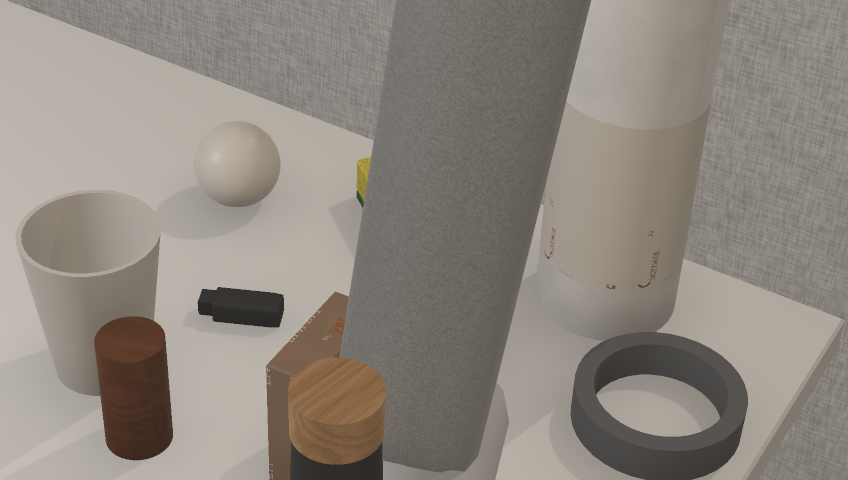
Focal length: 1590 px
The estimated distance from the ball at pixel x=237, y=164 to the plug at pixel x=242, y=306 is eleven centimetres.
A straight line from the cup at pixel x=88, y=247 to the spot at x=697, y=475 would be thirty-seven centimetres long.
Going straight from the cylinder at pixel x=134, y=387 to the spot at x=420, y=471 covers twenty-one centimetres.
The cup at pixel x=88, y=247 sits ninety-two centimetres from the camera.
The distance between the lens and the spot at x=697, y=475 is eighty-eight centimetres.
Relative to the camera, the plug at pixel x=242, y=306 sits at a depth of ninety-six centimetres.
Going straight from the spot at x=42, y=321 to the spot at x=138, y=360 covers nine centimetres.
